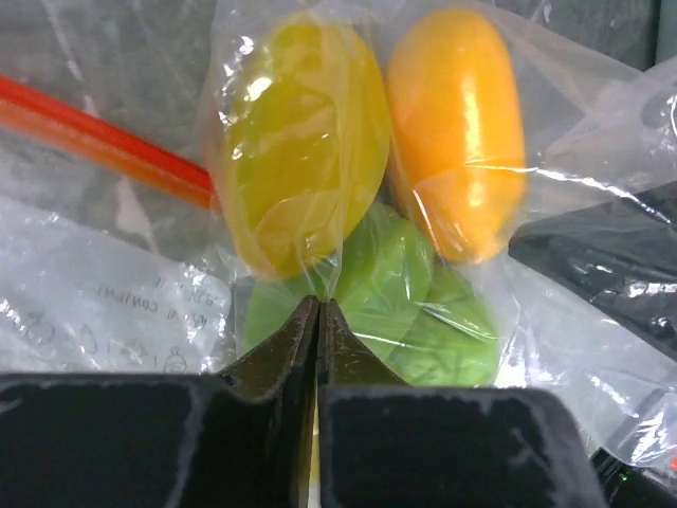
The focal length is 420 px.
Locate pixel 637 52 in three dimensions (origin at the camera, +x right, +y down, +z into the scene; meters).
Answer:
(0.229, -0.156, 0.313)

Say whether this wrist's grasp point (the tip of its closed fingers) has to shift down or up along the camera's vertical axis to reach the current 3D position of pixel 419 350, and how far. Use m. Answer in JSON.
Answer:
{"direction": "down", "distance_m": 0.025}

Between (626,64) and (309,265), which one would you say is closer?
(309,265)

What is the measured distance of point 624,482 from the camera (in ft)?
1.60

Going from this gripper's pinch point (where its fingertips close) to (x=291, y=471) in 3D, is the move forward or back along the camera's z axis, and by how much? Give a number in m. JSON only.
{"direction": "back", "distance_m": 0.082}

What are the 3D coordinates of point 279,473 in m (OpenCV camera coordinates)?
(-0.009, 0.034, 0.064)

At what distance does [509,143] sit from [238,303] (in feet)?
0.45

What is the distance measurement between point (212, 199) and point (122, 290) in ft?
0.17

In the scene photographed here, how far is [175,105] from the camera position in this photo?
15.6 centimetres

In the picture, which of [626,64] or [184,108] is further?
[626,64]

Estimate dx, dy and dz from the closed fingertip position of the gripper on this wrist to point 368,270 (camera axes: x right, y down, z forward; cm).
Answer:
(1.2, -1.3, 2.5)

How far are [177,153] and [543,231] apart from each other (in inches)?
5.75

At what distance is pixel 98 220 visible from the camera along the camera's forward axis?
152mm

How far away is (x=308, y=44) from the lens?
153 mm

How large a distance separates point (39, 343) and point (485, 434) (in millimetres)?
170

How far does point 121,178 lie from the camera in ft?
0.50

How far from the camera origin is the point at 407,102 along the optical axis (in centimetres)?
16.9

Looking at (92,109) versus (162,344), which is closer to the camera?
(92,109)

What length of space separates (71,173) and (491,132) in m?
0.16

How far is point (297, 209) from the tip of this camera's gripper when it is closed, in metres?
0.04

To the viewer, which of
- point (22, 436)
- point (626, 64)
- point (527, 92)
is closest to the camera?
point (22, 436)

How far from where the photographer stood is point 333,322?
0.12m

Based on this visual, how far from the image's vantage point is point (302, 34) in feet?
0.50

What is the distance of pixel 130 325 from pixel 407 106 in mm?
144

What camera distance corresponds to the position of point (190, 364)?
184 mm

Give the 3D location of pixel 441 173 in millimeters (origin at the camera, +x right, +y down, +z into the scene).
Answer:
(44, -35, 173)

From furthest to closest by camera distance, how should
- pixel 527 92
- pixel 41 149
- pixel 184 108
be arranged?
pixel 527 92
pixel 184 108
pixel 41 149
